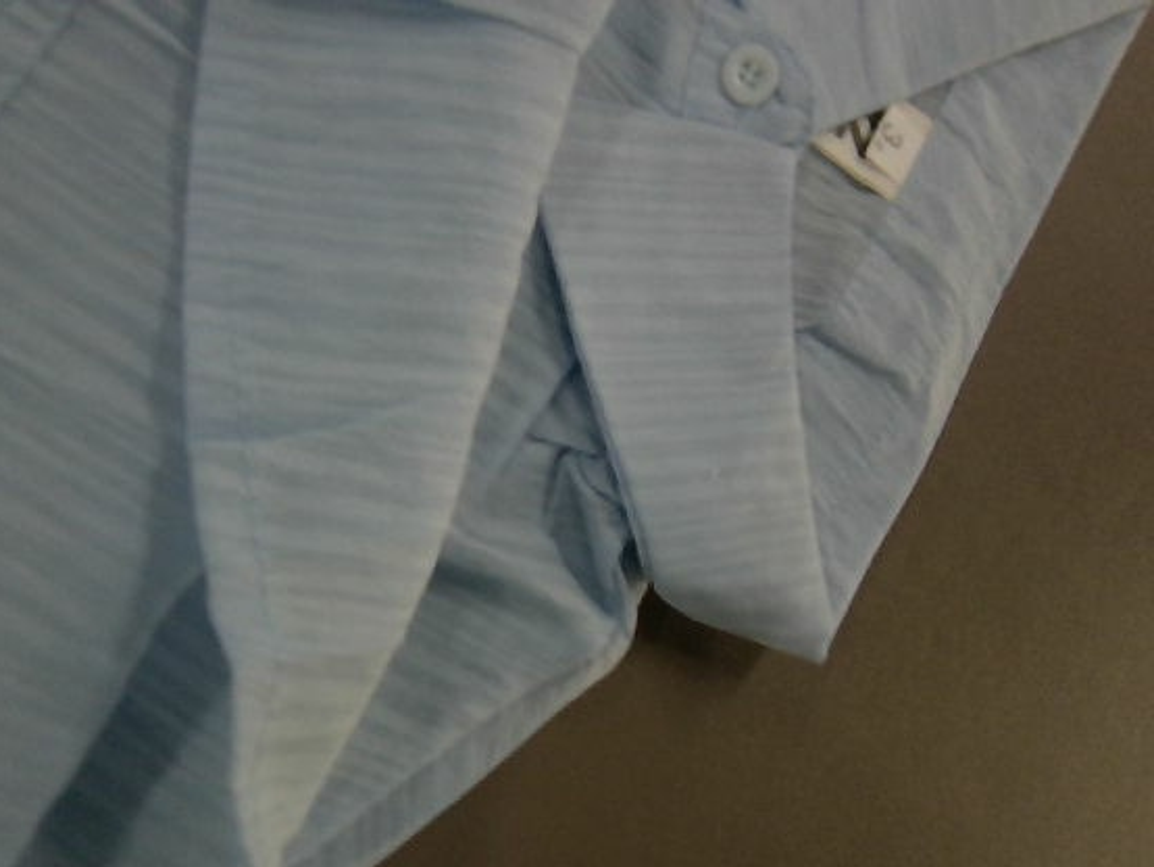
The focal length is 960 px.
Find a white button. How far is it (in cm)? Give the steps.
Pixel: (748, 73)
Edges: (749, 44), (749, 105)
Size in the image = 105 - 44 = 61 px
Actual size ≈ 1.3 cm
Depth = focal length × actual size / size in the image = 960 × 1.3 / 61 = 20.5 cm
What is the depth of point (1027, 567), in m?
0.236
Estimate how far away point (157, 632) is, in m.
0.152
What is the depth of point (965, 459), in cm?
22.8
